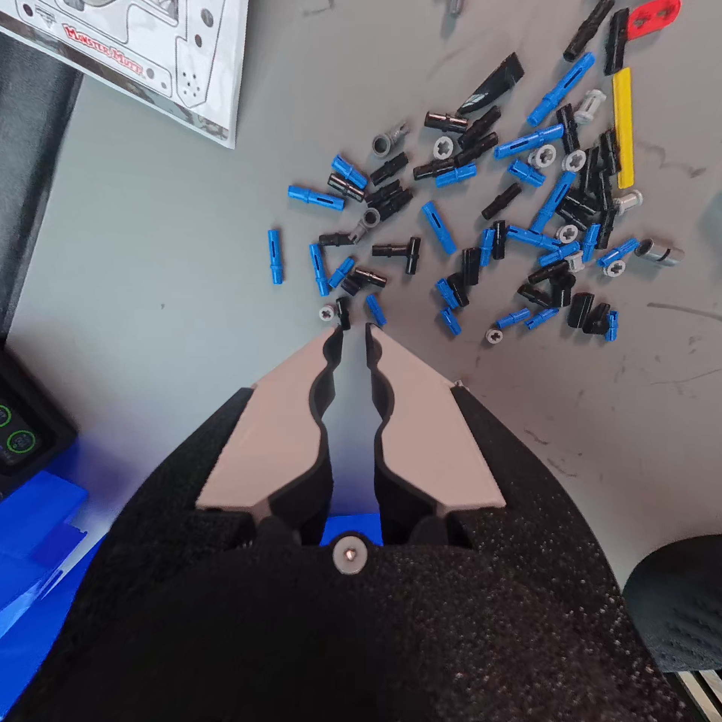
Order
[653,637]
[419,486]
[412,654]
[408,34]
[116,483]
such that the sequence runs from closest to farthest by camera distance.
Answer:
[412,654], [419,486], [408,34], [116,483], [653,637]

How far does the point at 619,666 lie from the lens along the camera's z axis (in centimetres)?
4.2

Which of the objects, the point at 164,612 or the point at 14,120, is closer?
the point at 164,612

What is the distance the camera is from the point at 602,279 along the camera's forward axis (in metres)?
0.144

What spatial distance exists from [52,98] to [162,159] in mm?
43

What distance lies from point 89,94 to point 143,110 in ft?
0.067

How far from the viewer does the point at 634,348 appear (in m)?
0.159

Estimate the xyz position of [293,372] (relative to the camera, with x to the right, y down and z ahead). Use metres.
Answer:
(-0.023, 0.004, 0.103)

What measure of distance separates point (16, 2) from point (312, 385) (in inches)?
6.33

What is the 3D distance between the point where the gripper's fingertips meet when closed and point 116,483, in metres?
0.213

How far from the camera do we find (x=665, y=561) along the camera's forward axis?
0.746ft

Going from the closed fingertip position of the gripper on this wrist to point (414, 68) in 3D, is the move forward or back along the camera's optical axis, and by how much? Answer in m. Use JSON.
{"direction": "back", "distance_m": 0.041}

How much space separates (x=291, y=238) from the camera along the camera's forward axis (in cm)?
14.0

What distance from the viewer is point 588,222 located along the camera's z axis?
0.130 m

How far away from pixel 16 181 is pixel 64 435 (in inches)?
5.45

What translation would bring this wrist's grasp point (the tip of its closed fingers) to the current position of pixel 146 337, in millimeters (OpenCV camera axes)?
(-117, 2, 13)

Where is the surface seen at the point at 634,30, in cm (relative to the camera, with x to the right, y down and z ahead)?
(9.3, -11.2, 10.3)

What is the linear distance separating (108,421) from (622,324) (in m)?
0.300

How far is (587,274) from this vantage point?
143 mm

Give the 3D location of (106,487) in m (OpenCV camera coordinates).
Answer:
(-0.185, 0.092, 0.220)

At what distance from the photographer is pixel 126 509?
0.062 meters

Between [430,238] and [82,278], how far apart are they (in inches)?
6.78

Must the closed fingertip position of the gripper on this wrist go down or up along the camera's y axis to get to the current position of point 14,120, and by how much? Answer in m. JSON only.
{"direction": "up", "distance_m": 0.083}

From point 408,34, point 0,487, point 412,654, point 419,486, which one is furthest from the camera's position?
point 0,487

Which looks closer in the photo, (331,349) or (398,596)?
(398,596)

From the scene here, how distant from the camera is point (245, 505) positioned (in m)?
0.063
